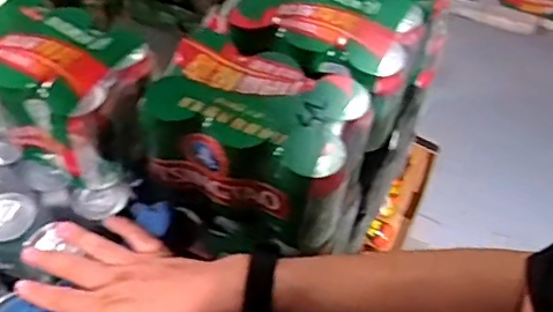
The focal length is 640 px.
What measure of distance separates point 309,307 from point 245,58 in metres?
0.244

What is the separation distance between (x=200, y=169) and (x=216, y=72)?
0.298ft

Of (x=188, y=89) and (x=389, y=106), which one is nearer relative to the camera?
(x=188, y=89)

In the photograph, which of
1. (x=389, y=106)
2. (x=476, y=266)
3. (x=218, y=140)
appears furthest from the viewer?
(x=389, y=106)

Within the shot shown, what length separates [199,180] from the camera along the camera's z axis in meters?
0.597

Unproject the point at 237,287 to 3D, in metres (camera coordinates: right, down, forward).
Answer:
(-0.030, 0.099, 0.489)

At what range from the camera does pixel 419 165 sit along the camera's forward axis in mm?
1757

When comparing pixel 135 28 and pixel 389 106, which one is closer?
pixel 389 106

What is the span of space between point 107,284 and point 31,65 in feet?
0.721

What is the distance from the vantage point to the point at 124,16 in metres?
1.343

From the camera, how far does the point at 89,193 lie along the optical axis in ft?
2.138

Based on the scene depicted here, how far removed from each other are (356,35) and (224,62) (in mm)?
135

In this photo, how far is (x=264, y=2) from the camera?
2.148 ft

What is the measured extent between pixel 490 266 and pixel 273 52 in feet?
0.885

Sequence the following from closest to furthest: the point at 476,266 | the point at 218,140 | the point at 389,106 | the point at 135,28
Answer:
the point at 476,266 < the point at 218,140 < the point at 389,106 < the point at 135,28

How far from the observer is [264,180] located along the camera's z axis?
0.555 metres

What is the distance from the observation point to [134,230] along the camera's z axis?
1.943 ft

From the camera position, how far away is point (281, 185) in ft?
1.794

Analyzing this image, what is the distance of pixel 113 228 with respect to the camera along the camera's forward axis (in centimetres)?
60.4

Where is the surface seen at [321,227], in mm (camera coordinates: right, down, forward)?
(40, 63, 578)

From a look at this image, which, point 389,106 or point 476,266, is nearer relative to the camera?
point 476,266

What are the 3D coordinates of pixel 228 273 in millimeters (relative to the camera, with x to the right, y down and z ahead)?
(-38, 91, 505)

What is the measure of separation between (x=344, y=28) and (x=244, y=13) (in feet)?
0.335
